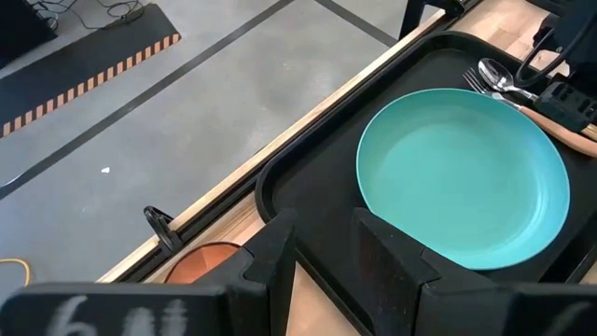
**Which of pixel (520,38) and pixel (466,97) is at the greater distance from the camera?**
pixel (520,38)

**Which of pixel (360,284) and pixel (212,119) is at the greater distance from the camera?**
pixel (212,119)

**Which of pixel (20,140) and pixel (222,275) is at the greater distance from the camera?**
pixel (20,140)

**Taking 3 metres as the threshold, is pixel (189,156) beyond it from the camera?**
no

